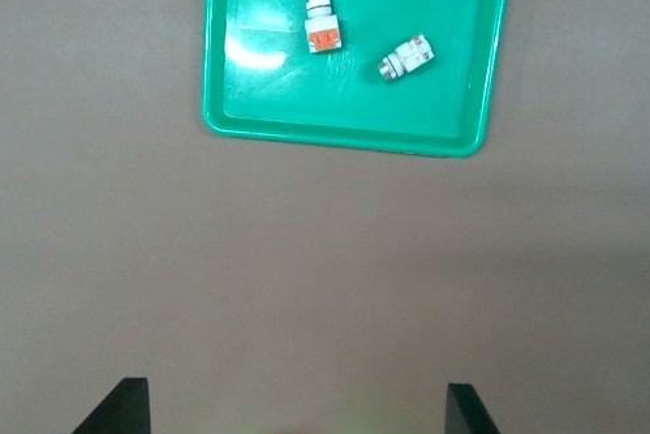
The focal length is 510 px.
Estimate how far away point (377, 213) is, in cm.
64.5
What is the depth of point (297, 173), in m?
0.635
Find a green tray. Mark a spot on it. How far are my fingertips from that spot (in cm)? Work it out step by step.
Where the fingertips would meet: at (298, 412), depth ≈ 16.4 cm
Green tray: at (352, 141), depth ≈ 60.3 cm
Ahead = object depth − fingertip depth = 60.3 − 16.4 = 43.9 cm
Right of the fingertips ≈ 3.7 cm
Down from the fingertips ≈ -15.8 cm
Total distance = √(ahead² + right² + down²) = √(43.9² + 3.7² + (-15.8)²) = 46.8 cm
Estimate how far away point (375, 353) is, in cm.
69.3
